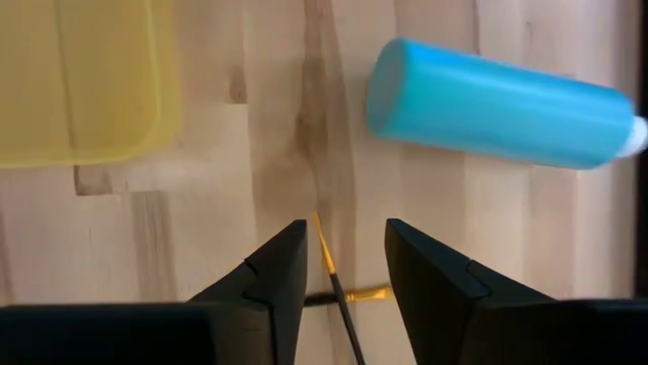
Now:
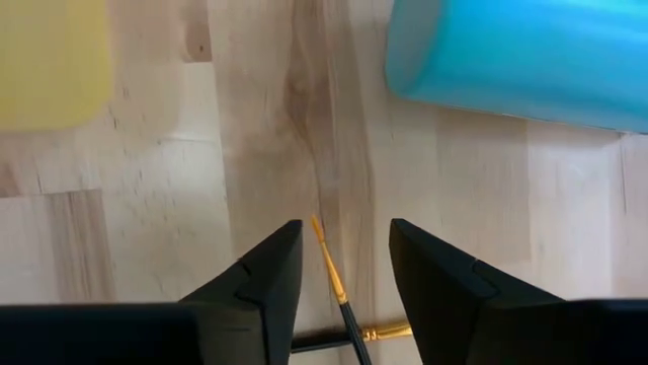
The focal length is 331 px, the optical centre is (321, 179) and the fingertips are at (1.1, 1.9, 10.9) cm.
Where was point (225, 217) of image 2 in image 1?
[252, 212]
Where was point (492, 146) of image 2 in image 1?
[440, 168]
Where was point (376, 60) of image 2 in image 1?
[360, 105]
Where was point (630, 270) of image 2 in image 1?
[537, 256]
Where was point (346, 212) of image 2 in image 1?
[336, 209]
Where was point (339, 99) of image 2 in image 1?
[333, 132]
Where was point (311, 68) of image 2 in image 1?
[314, 109]
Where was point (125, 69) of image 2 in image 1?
[186, 108]
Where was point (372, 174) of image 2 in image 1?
[355, 185]
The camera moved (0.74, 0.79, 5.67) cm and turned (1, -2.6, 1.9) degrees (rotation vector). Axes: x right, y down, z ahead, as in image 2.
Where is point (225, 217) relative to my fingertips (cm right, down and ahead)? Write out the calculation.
Same point in image 1: (252, 212)
Lens distortion: small
Corrected for the turn = (252, 212) rotated by (-1, 2.6, -1.9) degrees = (269, 220)
Shift in x = 269 − 225 = 44 px
Pixels from centre = 269 − 321 = -52 px
Depth = (focal length × move right − pixels from centre × move ahead) / shift = (331 × 0.74 − (-52) × 5.67) / 44 = (244.94 − (-294.84)) / 44 = 539.78 / 44 = 12.3 cm
Right of the camera = (x − centre x) × depth / focal length = (225 − 321) × 12.3 / 331 = -3.6 cm
Down from the camera = (y − centre y) × depth / focal length = (217 − 179) × 12.3 / 331 = 1.4 cm
Offset = (right, down, depth) − fingertips = (-3.6, 1.4, 12.3) − (1.1, 1.9, 10.9) = (-4.7, -0.5, 1.4) cm
Between the fingers? maybe
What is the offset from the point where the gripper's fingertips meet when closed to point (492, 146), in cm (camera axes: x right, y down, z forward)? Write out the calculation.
Same point in image 1: (440, 168)
Lens distortion: small
Corrected for the turn = (440, 168) rotated by (-1, 2.6, -1.9) degrees = (457, 169)
Shift in x = 457 − 492 = -35 px
Pixels from centre = 457 − 321 = 136 px
Depth = (focal length × move right − pixels from centre × move ahead) / shift = (331 × 0.74 − 136 × 5.67) / (-35) = (244.94 − 771.12) / (-35) = -526.18 / (-35) = 15.0 cm
Right of the camera = (x − centre x) × depth / focal length = (492 − 321) × 15.0 / 331 = 7.7 cm
Down from the camera = (y − centre y) × depth / focal length = (146 − 179) × 15.0 / 331 = -1.5 cm
Offset = (right, down, depth) − fingertips = (7.7, -1.5, 15.0) − (1.1, 1.9, 10.9) = (6.6, -3.4, 4.1) cm
Between the fingers? no
